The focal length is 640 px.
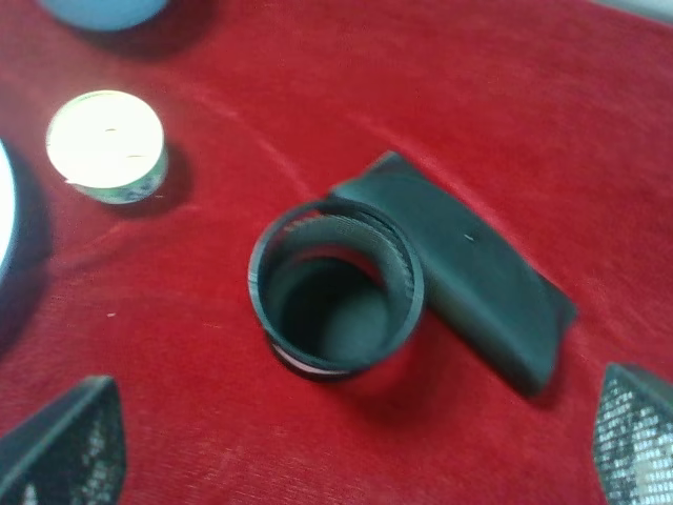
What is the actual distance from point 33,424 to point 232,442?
0.995 ft

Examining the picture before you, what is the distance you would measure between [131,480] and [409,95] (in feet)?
1.04

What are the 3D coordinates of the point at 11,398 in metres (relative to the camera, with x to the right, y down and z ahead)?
(-0.193, 0.085, 0.382)

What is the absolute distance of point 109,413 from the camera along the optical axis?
0.367ft

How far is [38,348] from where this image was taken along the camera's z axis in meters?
0.39

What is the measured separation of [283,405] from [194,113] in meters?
0.21

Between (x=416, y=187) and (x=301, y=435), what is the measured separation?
17.2 cm

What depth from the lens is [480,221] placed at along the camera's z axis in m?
0.42

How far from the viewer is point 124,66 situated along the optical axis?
455 millimetres

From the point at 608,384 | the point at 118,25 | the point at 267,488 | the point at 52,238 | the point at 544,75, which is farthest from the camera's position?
the point at 544,75

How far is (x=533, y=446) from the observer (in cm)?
40.7

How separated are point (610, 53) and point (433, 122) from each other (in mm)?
159

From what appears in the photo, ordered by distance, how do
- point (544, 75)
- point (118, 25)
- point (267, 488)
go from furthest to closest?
point (544, 75), point (118, 25), point (267, 488)

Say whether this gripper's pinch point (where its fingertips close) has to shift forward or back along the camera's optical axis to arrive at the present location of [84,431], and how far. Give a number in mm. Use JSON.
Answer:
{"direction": "back", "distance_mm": 18}

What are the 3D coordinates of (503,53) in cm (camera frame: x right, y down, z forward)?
(12.6, -15.4, 49.4)

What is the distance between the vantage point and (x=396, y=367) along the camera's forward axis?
16.20 inches

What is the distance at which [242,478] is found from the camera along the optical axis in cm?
38.3

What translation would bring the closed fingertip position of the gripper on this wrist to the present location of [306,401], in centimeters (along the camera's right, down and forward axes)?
(-2.2, 6.2, 27.9)

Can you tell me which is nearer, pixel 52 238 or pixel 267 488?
pixel 267 488

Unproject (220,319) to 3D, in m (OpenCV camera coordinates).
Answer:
(-0.075, 0.042, 0.408)

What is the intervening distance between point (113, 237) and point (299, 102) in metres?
0.16

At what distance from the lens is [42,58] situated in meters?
0.45

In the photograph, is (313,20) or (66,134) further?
(313,20)

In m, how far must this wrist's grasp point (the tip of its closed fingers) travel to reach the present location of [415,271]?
0.22

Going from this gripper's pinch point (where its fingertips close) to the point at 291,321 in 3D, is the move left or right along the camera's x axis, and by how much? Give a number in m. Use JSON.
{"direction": "left", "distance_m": 0.032}

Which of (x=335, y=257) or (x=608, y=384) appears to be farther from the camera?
(x=335, y=257)

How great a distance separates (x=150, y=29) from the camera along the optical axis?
0.47 meters
